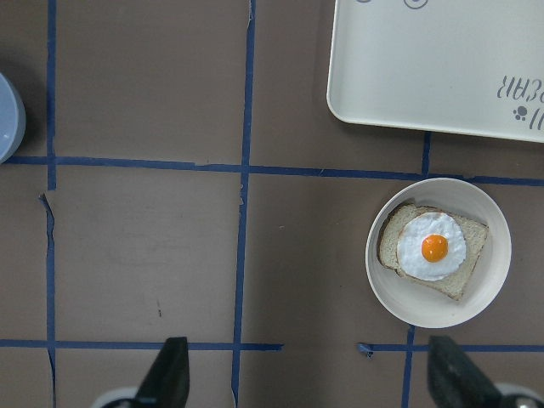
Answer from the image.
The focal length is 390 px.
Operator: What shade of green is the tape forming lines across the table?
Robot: The tape is blue, not green
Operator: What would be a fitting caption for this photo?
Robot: Robot's view of a tabletop with food and dishes
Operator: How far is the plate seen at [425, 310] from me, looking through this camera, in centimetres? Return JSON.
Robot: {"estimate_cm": 54}
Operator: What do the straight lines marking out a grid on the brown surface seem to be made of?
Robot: Adhesive tape
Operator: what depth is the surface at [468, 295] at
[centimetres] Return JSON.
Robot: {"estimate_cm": 54}
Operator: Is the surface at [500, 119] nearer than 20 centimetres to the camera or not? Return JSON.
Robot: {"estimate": false}
